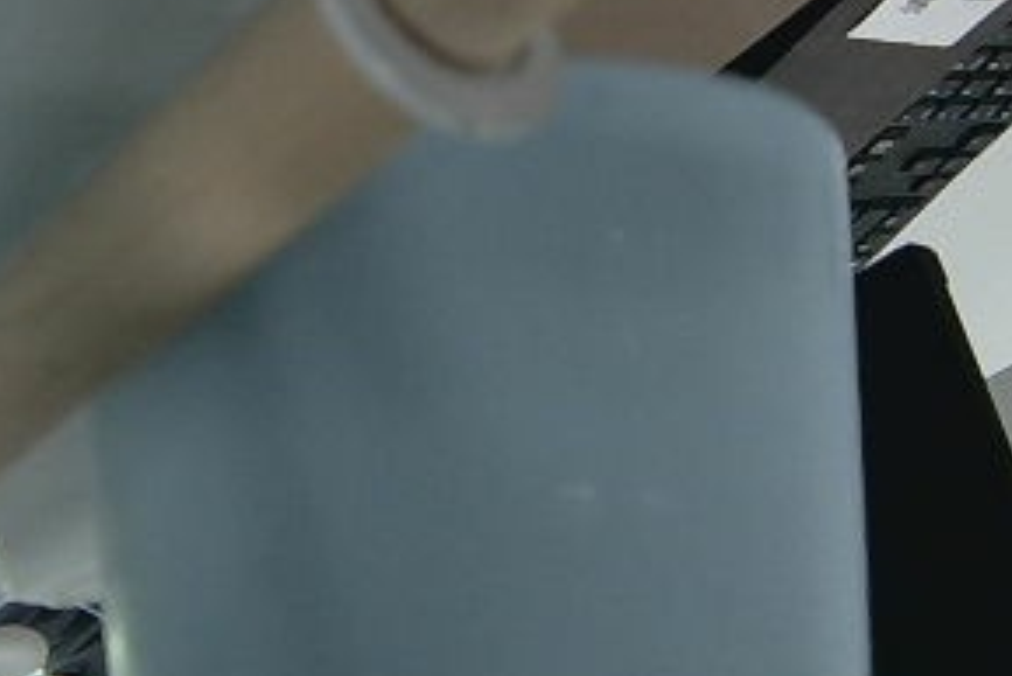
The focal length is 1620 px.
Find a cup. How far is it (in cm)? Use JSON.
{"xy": [491, 611], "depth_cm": 11.5}
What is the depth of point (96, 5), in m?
0.192
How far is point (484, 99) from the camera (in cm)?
9.9
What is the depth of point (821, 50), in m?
0.548
